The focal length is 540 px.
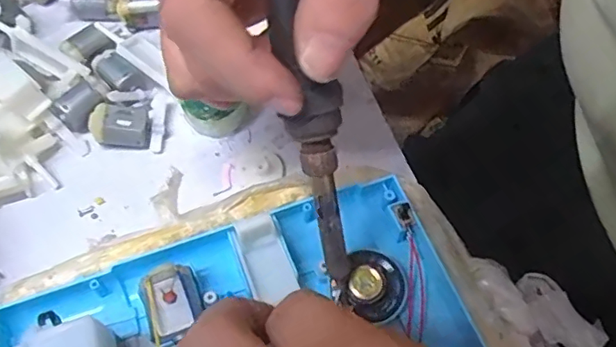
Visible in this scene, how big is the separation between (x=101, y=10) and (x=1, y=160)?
0.352ft

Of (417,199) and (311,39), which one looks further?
(417,199)

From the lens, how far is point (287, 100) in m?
0.16

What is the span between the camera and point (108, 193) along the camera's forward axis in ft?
0.87

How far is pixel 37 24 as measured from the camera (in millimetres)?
316

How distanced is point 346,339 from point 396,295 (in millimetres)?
78

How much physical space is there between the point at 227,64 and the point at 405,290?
0.11 m

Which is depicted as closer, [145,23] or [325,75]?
[325,75]

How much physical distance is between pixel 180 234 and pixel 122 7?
156 mm

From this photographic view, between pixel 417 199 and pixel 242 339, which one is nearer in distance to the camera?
pixel 242 339

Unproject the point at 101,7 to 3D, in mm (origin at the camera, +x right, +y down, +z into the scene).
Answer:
(-118, -95, 310)

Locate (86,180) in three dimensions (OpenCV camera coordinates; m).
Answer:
(-0.110, 0.003, 0.268)

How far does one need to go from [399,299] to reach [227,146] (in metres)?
0.12

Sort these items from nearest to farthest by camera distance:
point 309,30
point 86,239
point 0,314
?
1. point 309,30
2. point 0,314
3. point 86,239

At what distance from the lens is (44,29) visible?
314 millimetres

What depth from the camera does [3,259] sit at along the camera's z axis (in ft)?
0.81

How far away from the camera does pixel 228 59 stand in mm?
154

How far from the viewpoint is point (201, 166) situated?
274 millimetres

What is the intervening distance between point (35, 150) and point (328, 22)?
0.587 feet

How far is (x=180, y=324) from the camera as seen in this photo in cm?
19.0

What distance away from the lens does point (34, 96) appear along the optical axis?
26.5 cm

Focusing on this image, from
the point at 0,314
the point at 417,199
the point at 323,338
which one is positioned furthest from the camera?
the point at 417,199

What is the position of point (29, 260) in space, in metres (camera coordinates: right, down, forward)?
(-0.127, 0.040, 0.247)
